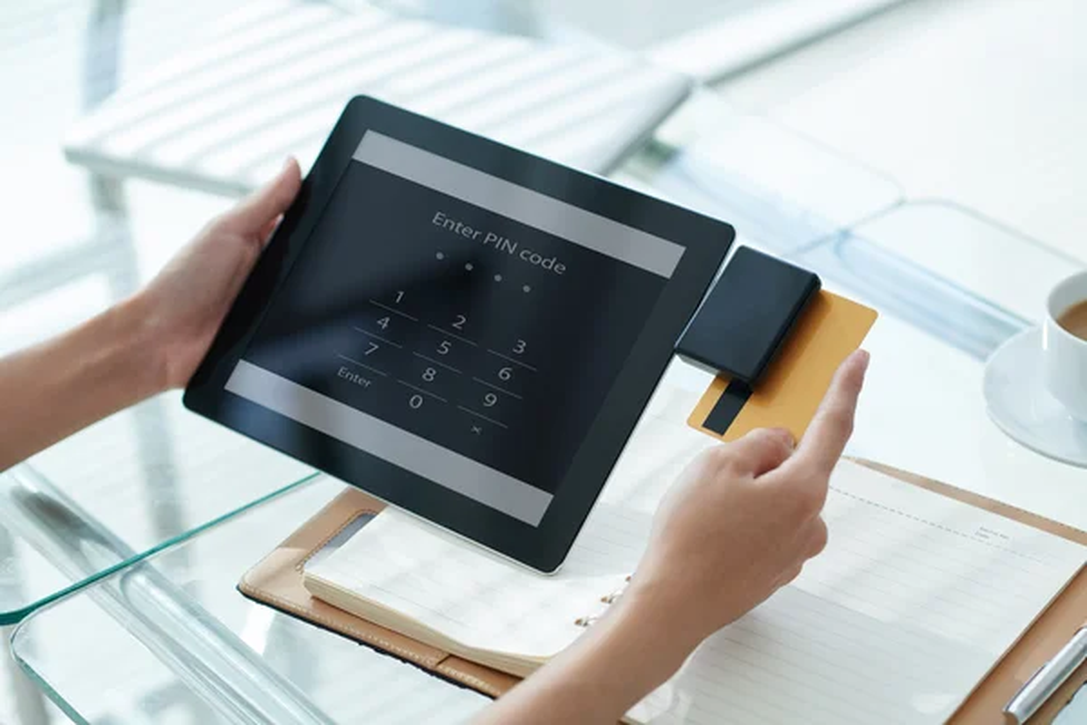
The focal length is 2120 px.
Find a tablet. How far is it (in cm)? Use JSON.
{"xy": [457, 327], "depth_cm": 100.1}
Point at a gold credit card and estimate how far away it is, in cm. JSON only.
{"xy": [788, 374], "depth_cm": 95.7}
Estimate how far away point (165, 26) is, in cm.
138.4
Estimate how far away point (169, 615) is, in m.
0.985
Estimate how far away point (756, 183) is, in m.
1.237
